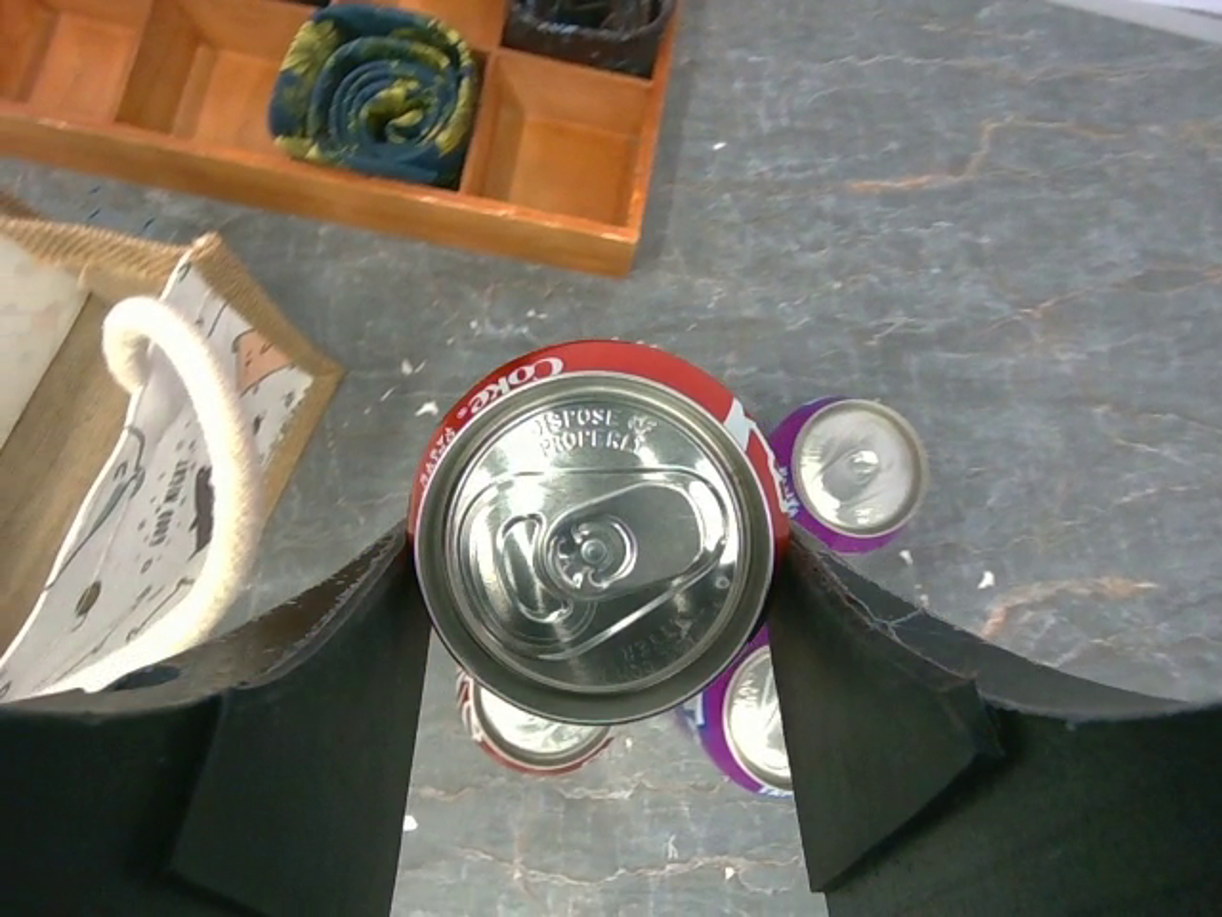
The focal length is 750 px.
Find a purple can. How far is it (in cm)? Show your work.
Location: (850, 457)
Endpoints: (834, 397), (874, 549)
Size in the image = sqrt((874 - 834)^2 + (549 - 397)^2) = 157 px
True size ≈ 6.1 cm
Depth = focal length * true size / size in the image = 750 * 6.1 / 157 = 29.1 cm
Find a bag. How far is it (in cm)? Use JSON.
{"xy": [188, 449], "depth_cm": 25.7}
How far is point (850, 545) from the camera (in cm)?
28.9
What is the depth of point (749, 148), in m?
0.435
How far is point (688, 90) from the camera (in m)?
0.438
